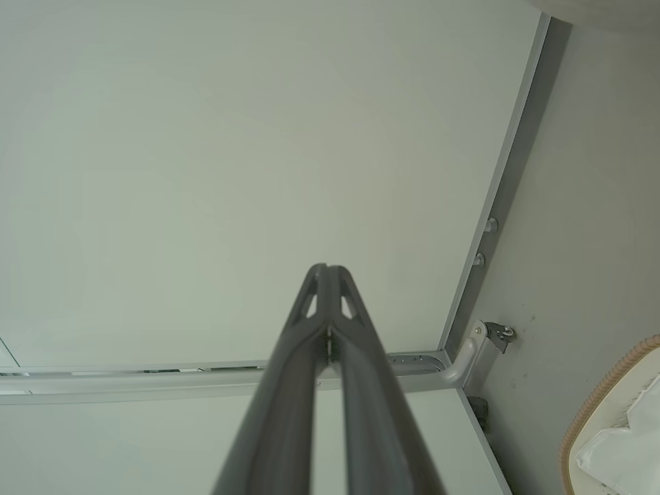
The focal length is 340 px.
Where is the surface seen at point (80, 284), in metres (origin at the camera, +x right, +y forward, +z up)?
(-0.541, 0.704, -0.082)

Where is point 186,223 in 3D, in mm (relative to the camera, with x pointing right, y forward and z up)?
(-288, 667, 47)

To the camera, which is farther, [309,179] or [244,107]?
[309,179]

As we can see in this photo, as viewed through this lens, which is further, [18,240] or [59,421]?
[59,421]

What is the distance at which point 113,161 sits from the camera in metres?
0.581

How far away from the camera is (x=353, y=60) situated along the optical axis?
557 millimetres

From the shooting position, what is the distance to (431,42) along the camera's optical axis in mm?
555

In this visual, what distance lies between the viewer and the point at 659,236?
1.483 feet

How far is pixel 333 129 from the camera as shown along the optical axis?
2.012 feet

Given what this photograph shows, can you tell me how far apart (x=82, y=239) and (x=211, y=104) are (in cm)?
38.2

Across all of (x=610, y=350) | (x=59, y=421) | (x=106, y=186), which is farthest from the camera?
(x=59, y=421)

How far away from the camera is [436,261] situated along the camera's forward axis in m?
0.803

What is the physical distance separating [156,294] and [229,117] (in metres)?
0.431

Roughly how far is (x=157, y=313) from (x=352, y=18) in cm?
72.4

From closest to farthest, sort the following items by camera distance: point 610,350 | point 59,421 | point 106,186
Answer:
point 610,350 < point 106,186 < point 59,421

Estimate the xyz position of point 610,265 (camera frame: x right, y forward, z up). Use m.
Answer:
(0.434, 0.527, -0.027)

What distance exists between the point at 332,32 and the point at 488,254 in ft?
2.046

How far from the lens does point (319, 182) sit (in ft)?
2.177

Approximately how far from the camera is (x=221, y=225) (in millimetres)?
681

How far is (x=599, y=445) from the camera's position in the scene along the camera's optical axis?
1.351 feet

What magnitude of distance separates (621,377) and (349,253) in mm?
497

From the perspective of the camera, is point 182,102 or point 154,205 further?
point 154,205

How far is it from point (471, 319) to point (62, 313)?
40.08 inches
